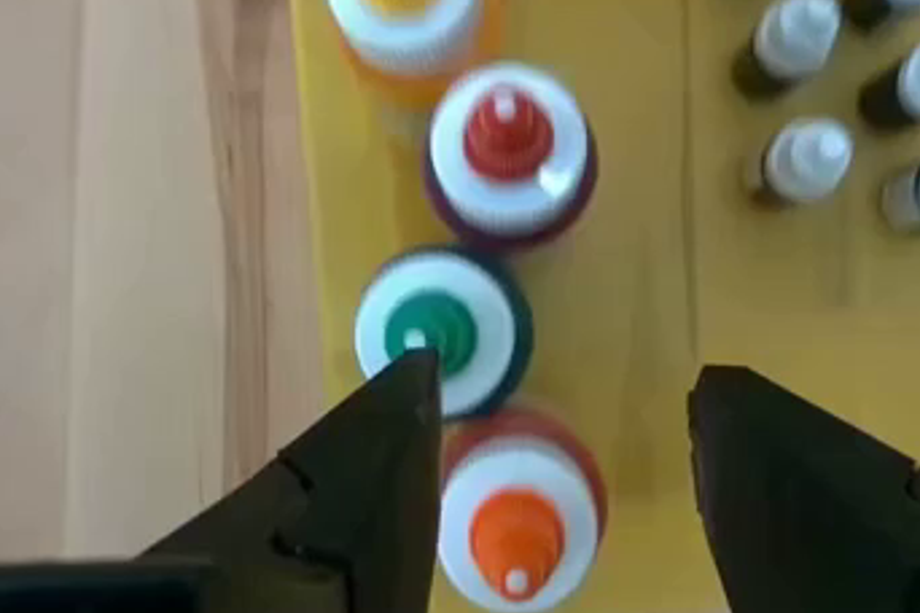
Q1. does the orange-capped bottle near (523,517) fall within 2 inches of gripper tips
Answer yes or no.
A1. yes

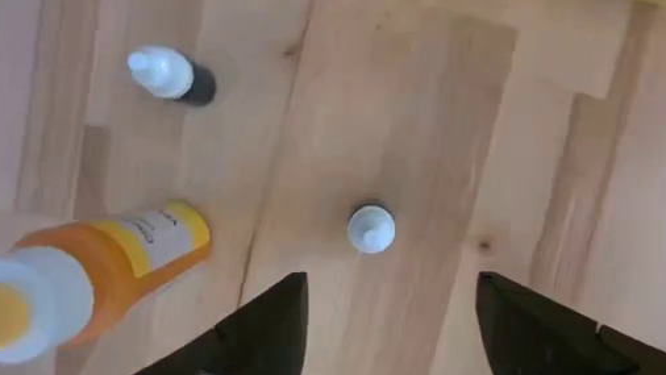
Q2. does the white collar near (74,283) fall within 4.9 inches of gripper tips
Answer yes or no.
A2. yes

